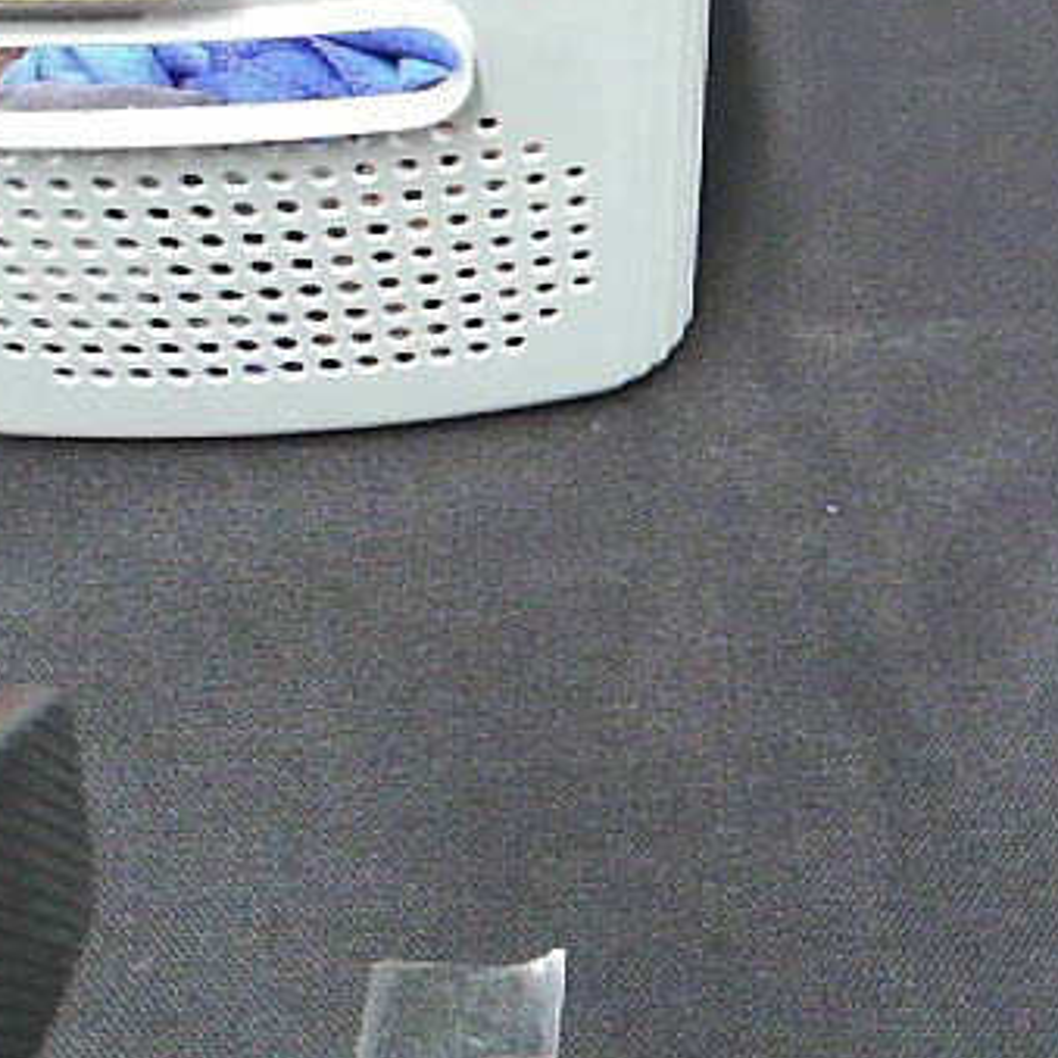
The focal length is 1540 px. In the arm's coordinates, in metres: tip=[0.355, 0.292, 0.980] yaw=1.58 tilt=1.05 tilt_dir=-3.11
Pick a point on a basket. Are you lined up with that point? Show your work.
Basket: at (329, 241)
Where the gripper would land, going straight down: below the picture
Offset right in the picture ≈ -0.095 m
Offset up in the picture ≈ 0.227 m
Picture right, in the arm's axes = (cos(yaw), sin(yaw)) = (cos(1.58), sin(1.58)) = (-0.009, 1.000)
Picture up, in the arm's axes = (-sin(yaw), cos(yaw)) = (-1.000, -0.009)
Move = offset right · picture right + offset up · picture up = -0.095 · (-0.009, 1.000) + 0.227 · (-1.000, -0.009) = (-0.226, -0.097) m
Goal = tip + move = (0.355, 0.292) + (-0.226, -0.097) = (0.129, 0.195) m
Distance to move = √((-0.226)² + (-0.097)²) = 0.246 m
Lined up (within 0.02 m)? 0.246 ≥ 0.02, so no
